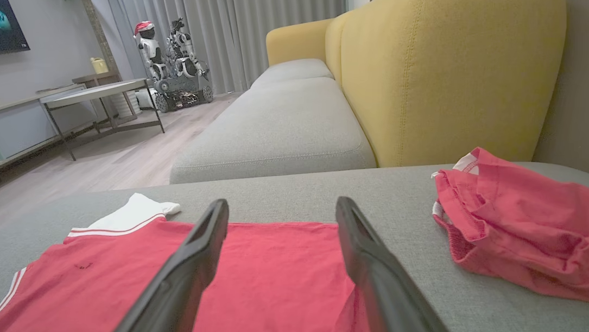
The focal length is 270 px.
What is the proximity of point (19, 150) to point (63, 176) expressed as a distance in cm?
50.9

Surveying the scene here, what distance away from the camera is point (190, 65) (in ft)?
10.83

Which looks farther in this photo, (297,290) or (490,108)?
(490,108)

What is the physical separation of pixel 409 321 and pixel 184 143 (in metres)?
2.16

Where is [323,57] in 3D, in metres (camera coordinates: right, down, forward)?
(0.281, -1.067, 2.752)

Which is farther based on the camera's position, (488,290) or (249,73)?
(249,73)

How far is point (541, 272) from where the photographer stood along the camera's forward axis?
0.746ft

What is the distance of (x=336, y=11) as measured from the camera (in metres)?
3.41

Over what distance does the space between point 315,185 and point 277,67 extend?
224.3 cm

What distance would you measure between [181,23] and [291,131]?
10.631 ft

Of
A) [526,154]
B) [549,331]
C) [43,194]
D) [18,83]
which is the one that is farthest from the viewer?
[18,83]

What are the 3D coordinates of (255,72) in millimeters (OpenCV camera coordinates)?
(-540, -1276, 3742)

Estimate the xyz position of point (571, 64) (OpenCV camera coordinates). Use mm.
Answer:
(505, -184, 503)

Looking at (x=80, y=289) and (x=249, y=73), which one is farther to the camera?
(x=249, y=73)

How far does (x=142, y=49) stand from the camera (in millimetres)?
3307

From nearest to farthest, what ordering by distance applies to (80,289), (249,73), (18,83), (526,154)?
1. (80,289)
2. (526,154)
3. (18,83)
4. (249,73)

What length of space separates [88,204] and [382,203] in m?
0.54

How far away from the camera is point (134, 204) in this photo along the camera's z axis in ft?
1.49

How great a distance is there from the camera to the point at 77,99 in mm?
1852

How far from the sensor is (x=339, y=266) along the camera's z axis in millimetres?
271

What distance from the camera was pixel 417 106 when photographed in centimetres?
56.1

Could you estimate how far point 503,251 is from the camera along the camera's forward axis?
0.22 metres

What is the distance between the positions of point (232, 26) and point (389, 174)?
12.079 ft
